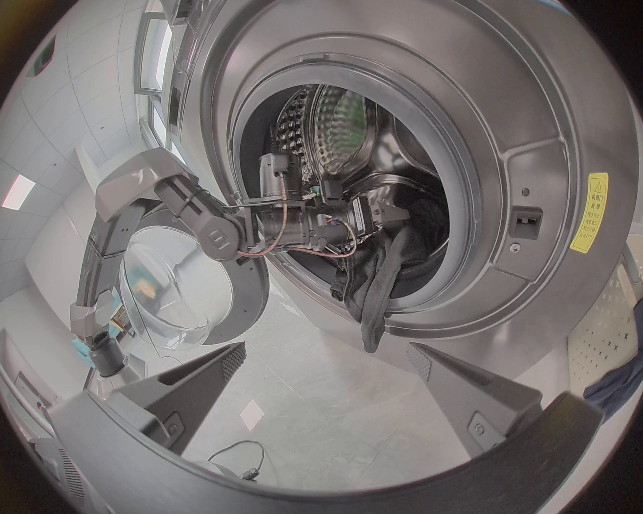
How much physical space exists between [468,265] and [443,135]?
10.4 centimetres

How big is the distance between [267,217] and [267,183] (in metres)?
0.04

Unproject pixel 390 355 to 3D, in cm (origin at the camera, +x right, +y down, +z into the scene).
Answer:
(16.7, 24.1, 37.1)

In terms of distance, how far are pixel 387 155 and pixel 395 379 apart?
0.57 metres

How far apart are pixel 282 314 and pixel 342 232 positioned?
68.4cm

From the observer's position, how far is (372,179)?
0.43m

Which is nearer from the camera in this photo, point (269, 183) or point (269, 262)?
point (269, 183)

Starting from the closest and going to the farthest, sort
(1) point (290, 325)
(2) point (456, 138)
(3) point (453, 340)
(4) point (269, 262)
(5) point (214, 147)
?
(2) point (456, 138), (3) point (453, 340), (5) point (214, 147), (4) point (269, 262), (1) point (290, 325)

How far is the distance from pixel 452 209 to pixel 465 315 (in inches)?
5.22

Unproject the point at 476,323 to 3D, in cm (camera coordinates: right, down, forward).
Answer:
(17.2, 7.5, 14.6)

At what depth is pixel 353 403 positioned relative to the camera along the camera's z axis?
1.279 ft

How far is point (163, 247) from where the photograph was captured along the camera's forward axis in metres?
0.26

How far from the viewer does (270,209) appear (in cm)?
19.5

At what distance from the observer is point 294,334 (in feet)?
2.21

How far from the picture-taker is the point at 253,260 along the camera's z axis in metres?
0.34

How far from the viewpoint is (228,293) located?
36.7cm

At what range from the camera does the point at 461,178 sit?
8.3 centimetres

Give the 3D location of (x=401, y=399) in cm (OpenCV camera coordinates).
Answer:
(20.7, 37.3, 34.8)

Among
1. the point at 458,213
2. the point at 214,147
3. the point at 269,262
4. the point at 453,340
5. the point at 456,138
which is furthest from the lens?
the point at 269,262

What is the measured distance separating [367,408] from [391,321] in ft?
1.06

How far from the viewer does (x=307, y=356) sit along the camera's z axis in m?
0.57

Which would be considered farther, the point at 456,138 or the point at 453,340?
the point at 453,340

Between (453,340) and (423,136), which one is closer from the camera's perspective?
(423,136)
